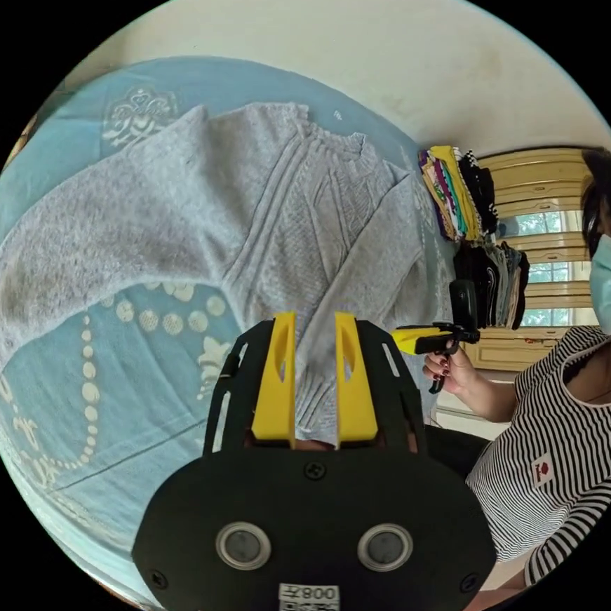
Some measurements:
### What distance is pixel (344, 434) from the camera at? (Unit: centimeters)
Around 5.7 cm

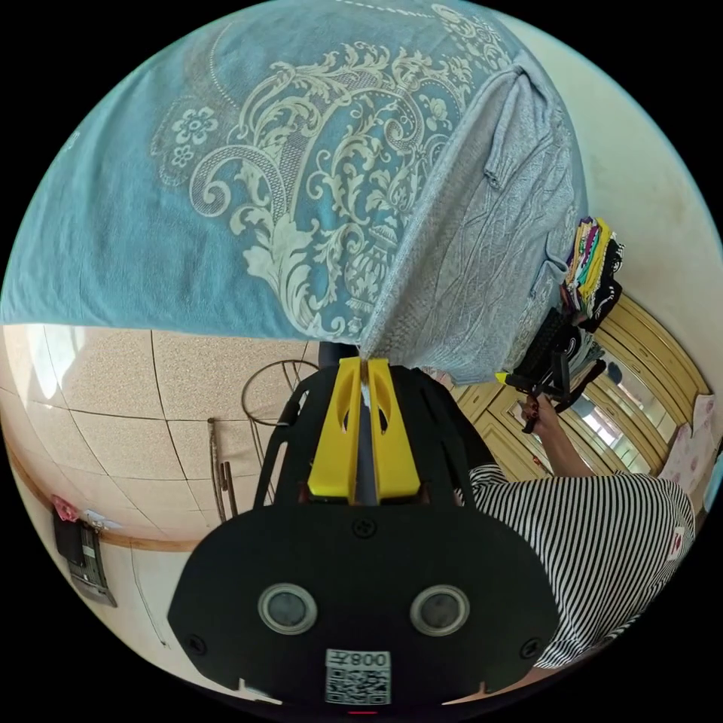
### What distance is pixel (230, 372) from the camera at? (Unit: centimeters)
Around 65.6 cm

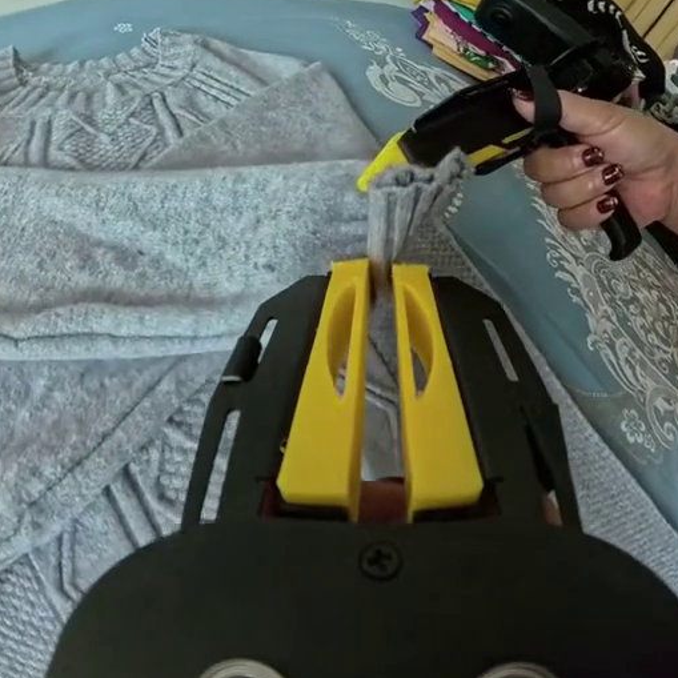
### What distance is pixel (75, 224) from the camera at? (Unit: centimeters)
Around 16.6 cm

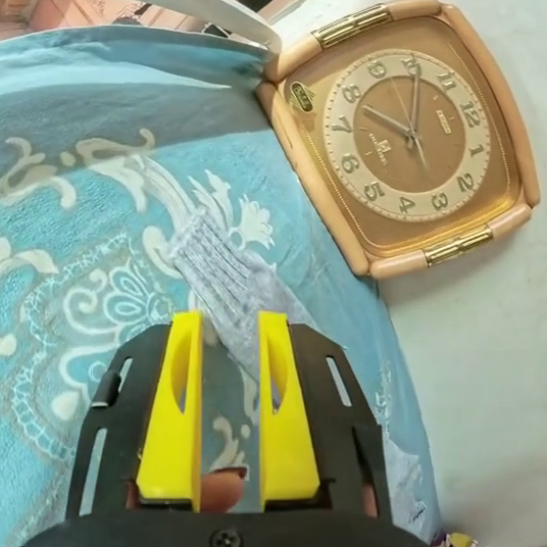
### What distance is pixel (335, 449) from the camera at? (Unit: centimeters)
Around 6.6 cm

